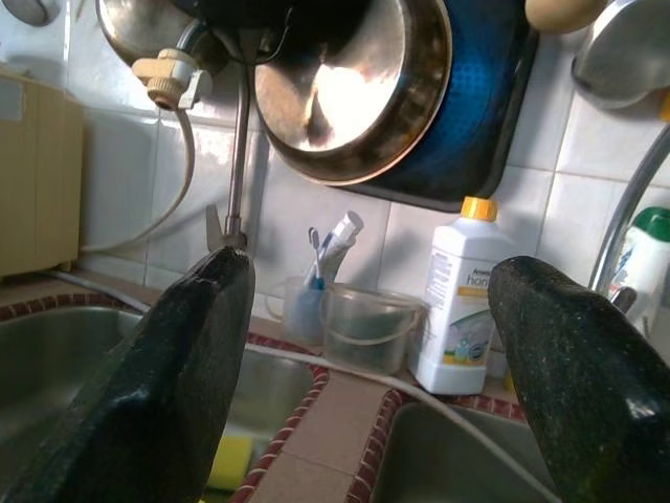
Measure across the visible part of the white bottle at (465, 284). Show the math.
True size ≈ 22.6 cm
Endpoints: (443, 393), (484, 199)
Size in the image = √((484 - 443)² + (393 - 199)²) = 198 px
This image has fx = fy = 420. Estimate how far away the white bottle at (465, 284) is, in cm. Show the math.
Depth = focal length × true size / size in the image = 420 × 22.6 / 198 = 47.9 cm
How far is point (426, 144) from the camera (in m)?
0.498
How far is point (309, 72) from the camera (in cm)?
51.1
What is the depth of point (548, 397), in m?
0.075
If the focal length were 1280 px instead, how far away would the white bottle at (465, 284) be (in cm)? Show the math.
Depth = focal length × true size / size in the image = 1280 × 22.6 / 198 = 146.1 cm
